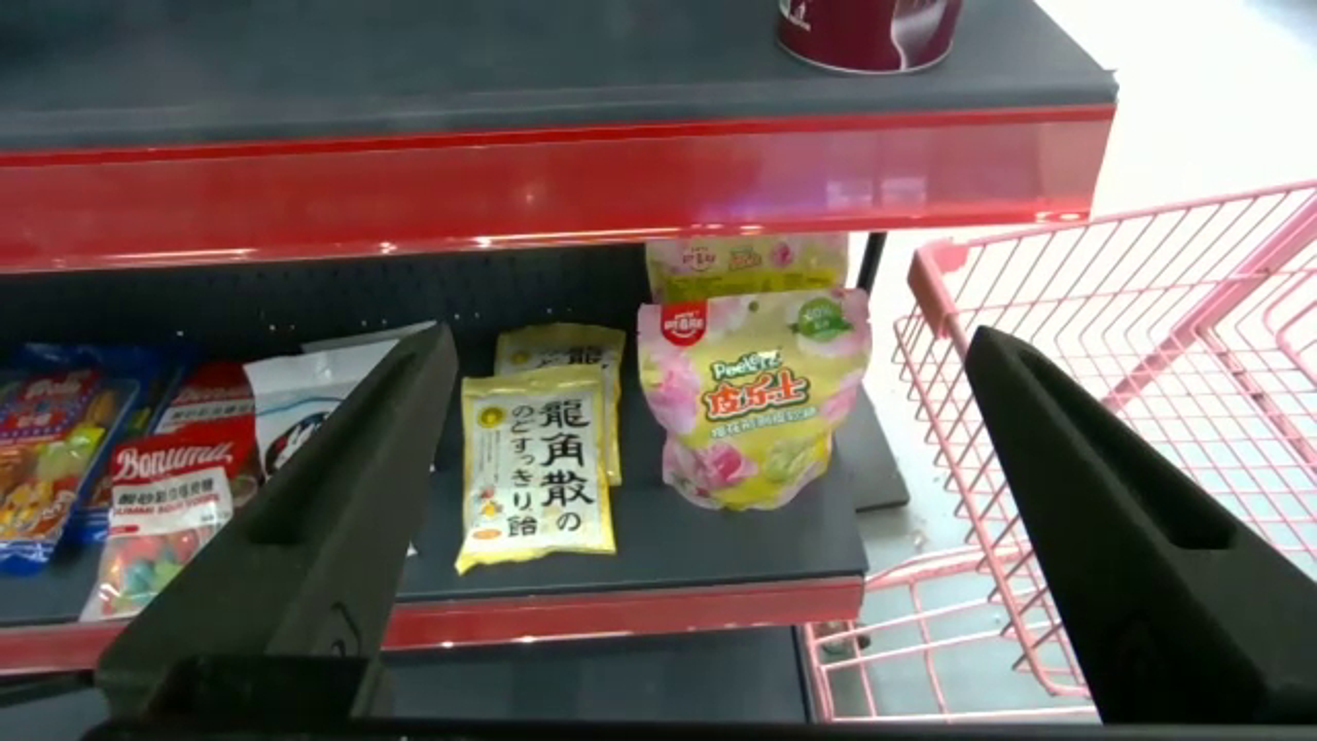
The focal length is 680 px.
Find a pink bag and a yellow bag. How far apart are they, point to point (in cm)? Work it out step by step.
Pink bag: at (752, 402), depth ≈ 50.7 cm
Yellow bag: at (540, 472), depth ≈ 58.4 cm
Offset in the image plane ≈ 18.4 cm
Depth offset = 58.4 - 50.7 = 7.7 cm
Distance = √(offset in the image plane² + depth offset²) = √(18.4² + 7.7²) = 19.9 cm
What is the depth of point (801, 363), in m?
0.492
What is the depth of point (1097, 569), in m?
0.088
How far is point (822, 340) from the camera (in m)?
0.488
